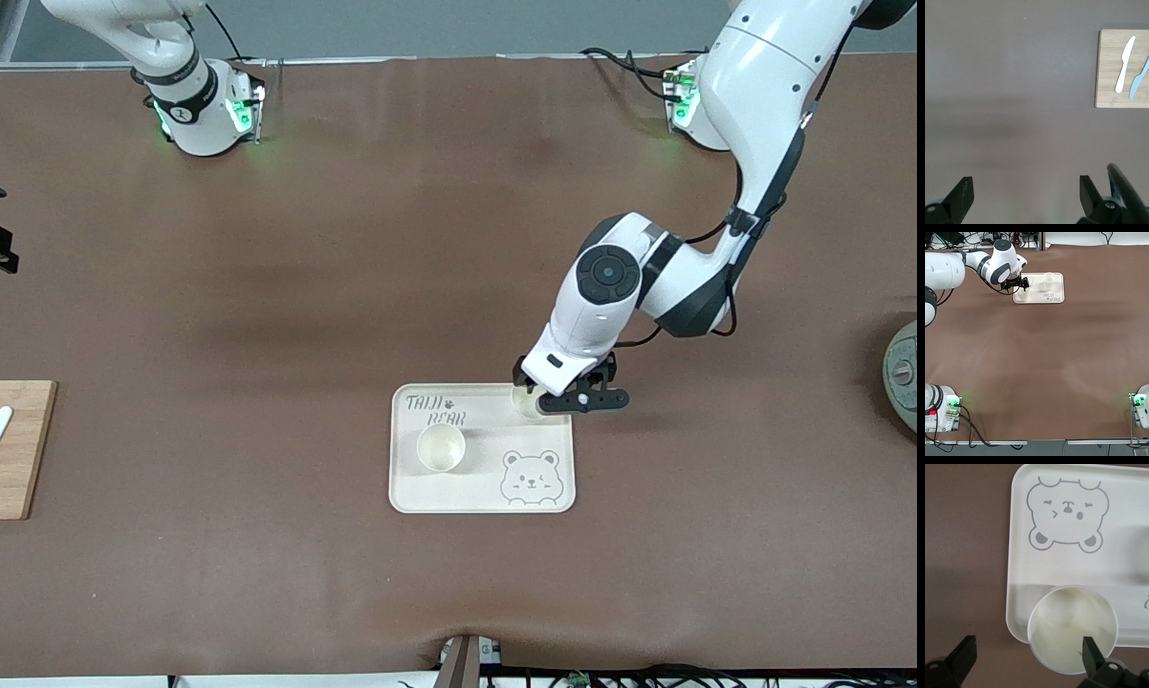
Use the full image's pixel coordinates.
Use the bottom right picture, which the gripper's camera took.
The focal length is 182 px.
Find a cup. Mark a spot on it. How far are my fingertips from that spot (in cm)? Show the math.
Where the fingertips would meet: at (1029, 646), depth ≈ 16.4 cm
Cup: at (1072, 627), depth ≈ 23.3 cm
Forward = object depth - fingertip depth = 23.3 - 16.4 = 6.9 cm
Right of the fingertips ≈ 5.1 cm
Down from the fingertips ≈ 0.1 cm
Total distance = sqrt(forward^2 + right^2 + down^2) = sqrt(6.9^2 + 5.1^2 + 0.1^2) = 8.6 cm
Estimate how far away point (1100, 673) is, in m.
0.098
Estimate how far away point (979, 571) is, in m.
0.229
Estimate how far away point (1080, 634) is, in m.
0.215
